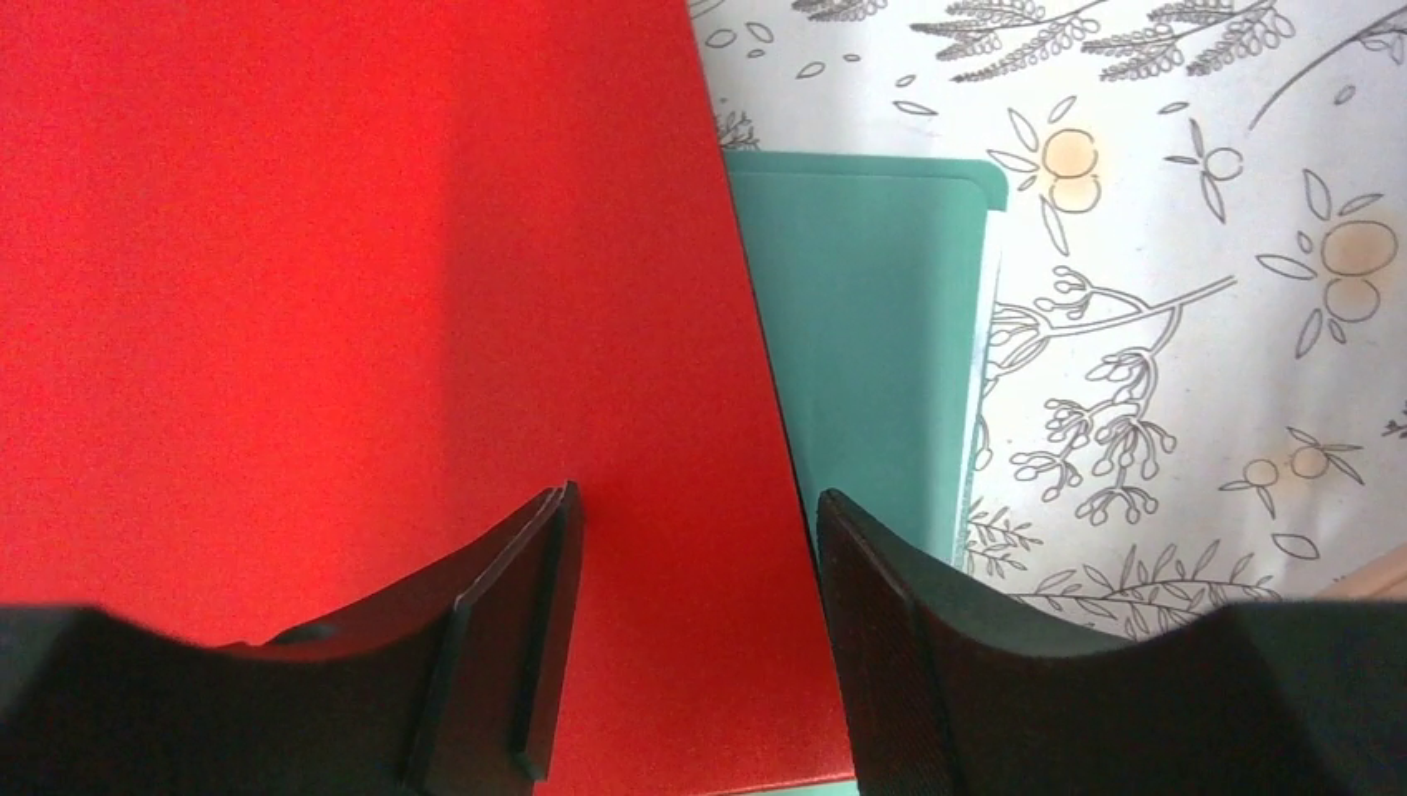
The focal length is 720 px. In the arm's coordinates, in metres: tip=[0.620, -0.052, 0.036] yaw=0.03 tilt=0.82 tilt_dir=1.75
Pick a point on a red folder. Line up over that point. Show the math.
Red folder: at (379, 299)
Where the gripper would land: (696, 495)
Error right in the image ≈ -0.073 m
Error up in the image ≈ 0.041 m
Image right, in the arm's axes = (cos(yaw), sin(yaw)) = (cos(0.03), sin(0.03)) = (1.000, 0.030)
Image up, in the arm's axes = (-sin(yaw), cos(yaw)) = (-0.030, 1.000)
Move = error right · image right + error up · image up = -0.073 · (1.000, 0.030) + 0.041 · (-0.030, 1.000) = (-0.074, 0.039) m
Goal = tip + move = (0.620, -0.052) + (-0.074, 0.039) = (0.546, -0.013) m
Distance to move = √((-0.074)² + 0.039²) = 0.084 m
Lined up already (within 0.02 m)? 0.084 ≥ 0.02, so no
